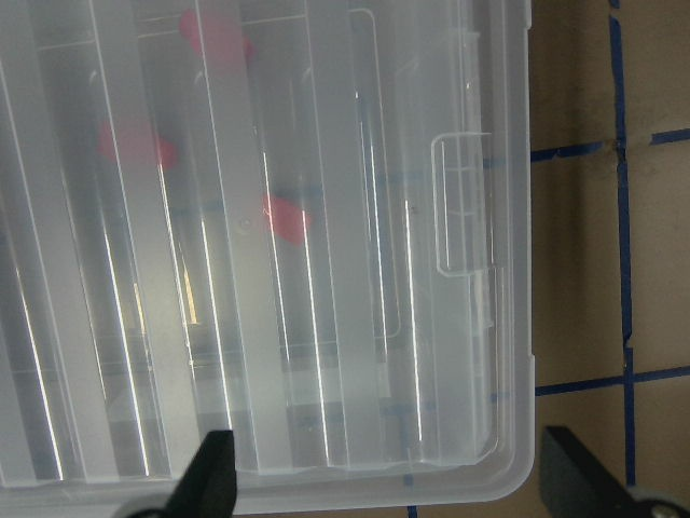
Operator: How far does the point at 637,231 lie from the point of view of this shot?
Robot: about 48.0 centimetres
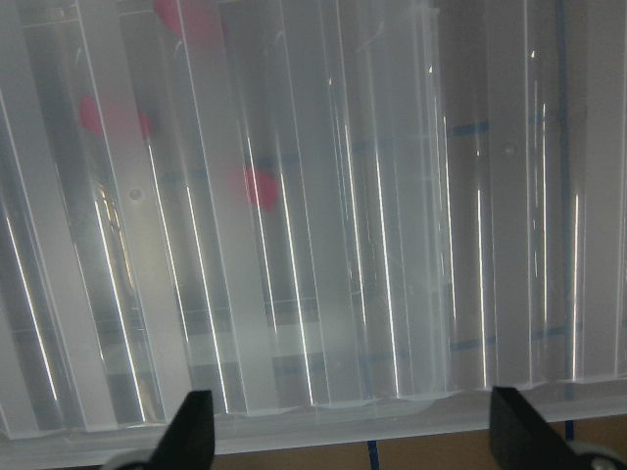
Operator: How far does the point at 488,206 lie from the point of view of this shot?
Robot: about 31.7 centimetres
